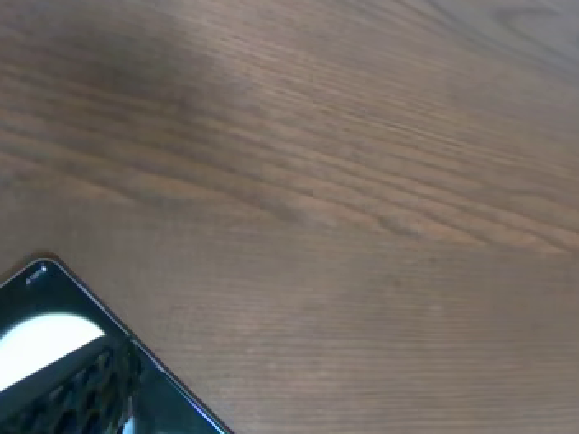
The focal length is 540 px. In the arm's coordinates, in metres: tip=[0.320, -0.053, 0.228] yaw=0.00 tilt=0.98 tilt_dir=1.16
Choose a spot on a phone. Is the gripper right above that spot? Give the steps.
Phone: pixel (41, 313)
Where the gripper would land: (136, 394)
Error right in the image ≈ -0.052 m
Error up in the image ≈ 0.037 m
Image right, in the arm's axes = (cos(yaw), sin(yaw)) = (cos(0.00), sin(0.00)) = (1.000, 0.000)
Image up, in the arm's axes = (-sin(yaw), cos(yaw)) = (0.000, 1.000)
Move = error right · image right + error up · image up = -0.052 · (1.000, 0.000) + 0.037 · (0.000, 1.000) = (-0.052, 0.037) m
Target = tip + move = (0.320, -0.053) + (-0.052, 0.037) = (0.268, -0.016) m
Distance to move = √((-0.052)² + 0.037²) = 0.064 m
Lined up (within 0.02 m)? 0.064 ≥ 0.02, so no
